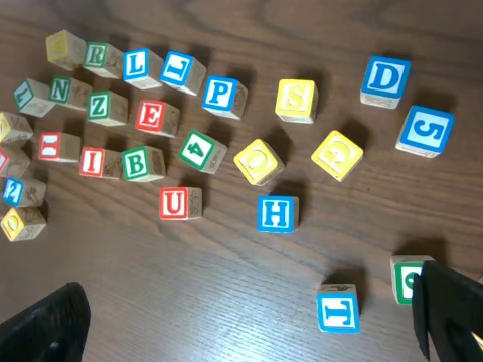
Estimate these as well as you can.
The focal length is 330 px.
Query: Turn this photo upside down. Is the gripper then to the right or left of the block near (388, 70)?
Result: Right
Query: If I add a logo on one half, which half makes it overlap the block near (388, 70), right or left?
Result: Right
